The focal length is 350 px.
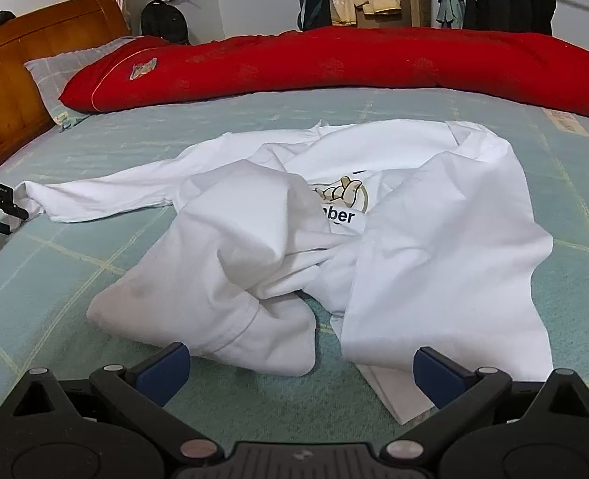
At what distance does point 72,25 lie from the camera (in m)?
1.129

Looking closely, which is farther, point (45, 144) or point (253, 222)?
point (45, 144)

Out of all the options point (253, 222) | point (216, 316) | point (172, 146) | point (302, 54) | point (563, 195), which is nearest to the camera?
point (216, 316)

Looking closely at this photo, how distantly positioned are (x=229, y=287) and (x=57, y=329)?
21.7 cm

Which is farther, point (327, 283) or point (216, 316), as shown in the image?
point (327, 283)

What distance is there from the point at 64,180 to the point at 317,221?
56.7 centimetres

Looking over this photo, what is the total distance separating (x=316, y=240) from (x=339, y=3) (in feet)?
5.947

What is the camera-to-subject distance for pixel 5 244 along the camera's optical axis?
0.413 meters

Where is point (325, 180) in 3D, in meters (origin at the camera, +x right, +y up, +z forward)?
(0.032, 0.064, 0.370)

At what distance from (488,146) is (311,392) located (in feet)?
1.040

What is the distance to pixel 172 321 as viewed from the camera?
17.6 centimetres

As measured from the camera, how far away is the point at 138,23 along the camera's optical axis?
1566mm

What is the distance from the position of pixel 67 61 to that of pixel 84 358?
140.9 cm

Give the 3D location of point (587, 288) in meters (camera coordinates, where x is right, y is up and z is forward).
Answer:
(0.249, -0.035, 0.218)

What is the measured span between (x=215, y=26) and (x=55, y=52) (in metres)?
1.506

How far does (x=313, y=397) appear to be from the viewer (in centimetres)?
19.2

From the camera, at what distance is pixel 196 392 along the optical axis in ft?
0.667

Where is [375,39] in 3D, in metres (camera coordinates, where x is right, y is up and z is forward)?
(0.180, 0.462, 0.694)

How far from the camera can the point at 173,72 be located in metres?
0.841

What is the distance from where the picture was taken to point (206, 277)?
6.75 inches

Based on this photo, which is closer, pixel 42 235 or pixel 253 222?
pixel 253 222

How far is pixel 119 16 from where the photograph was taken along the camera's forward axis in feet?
4.443

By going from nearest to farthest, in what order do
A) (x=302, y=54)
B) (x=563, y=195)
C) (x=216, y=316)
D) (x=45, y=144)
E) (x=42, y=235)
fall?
1. (x=216, y=316)
2. (x=563, y=195)
3. (x=42, y=235)
4. (x=302, y=54)
5. (x=45, y=144)
